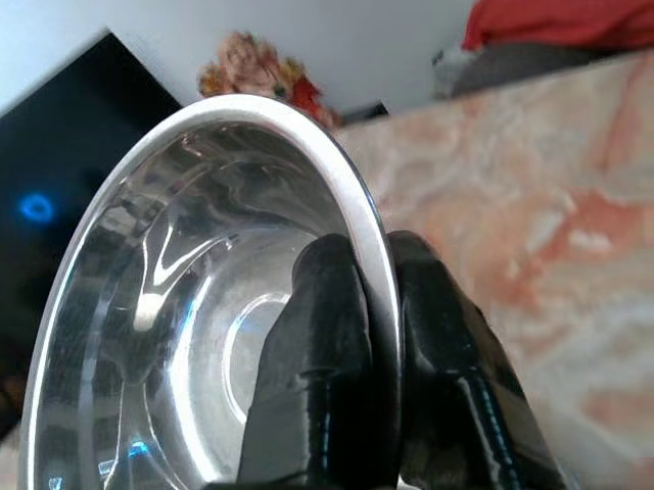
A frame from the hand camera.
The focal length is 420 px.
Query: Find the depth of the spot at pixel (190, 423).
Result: 14.7 cm
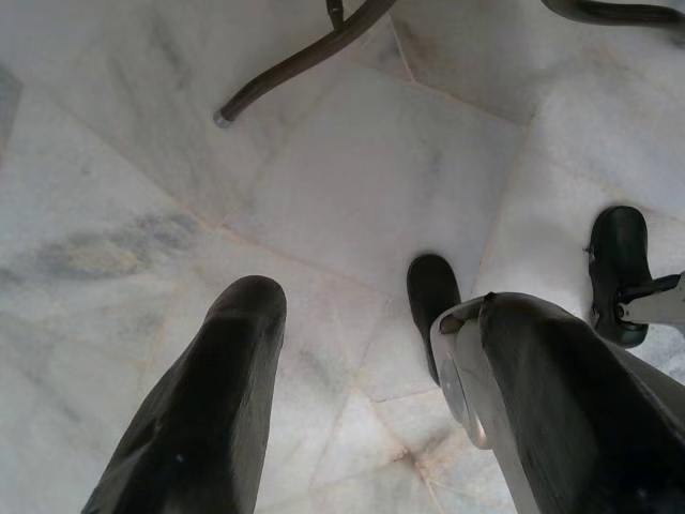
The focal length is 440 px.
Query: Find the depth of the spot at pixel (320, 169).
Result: 64.3 cm
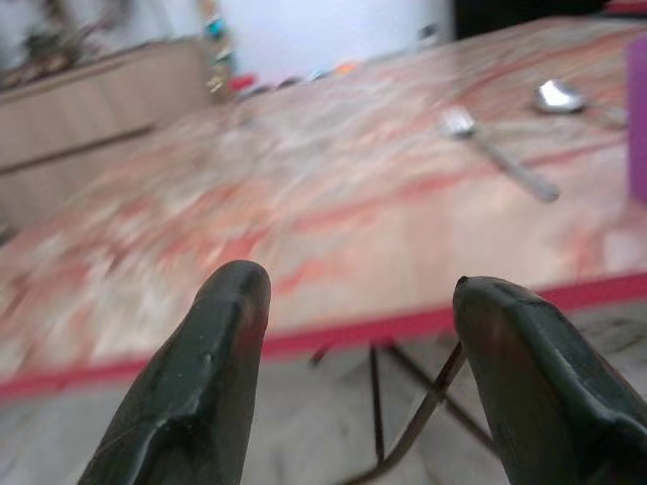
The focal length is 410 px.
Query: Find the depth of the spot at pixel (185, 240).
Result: 38.6 cm
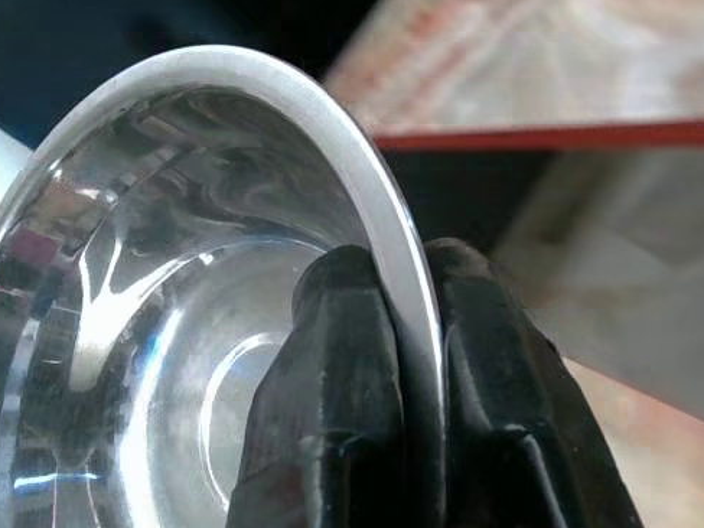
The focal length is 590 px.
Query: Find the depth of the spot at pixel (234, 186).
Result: 13.3 cm
